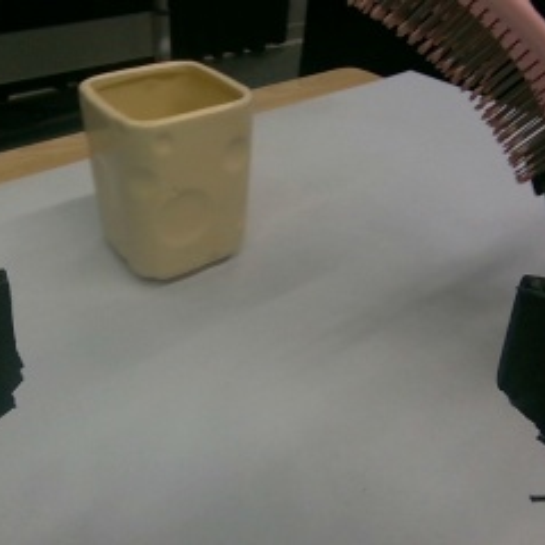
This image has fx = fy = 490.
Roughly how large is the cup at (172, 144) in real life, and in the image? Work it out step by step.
True span ~ 13.3 cm
Edges: (159, 65), (195, 271)
Apparent span = sqrt((195 - 159)**2 + (271 - 65)**2) = 209 px
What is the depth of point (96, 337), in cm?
28.3
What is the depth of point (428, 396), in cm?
25.6
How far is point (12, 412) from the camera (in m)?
0.244
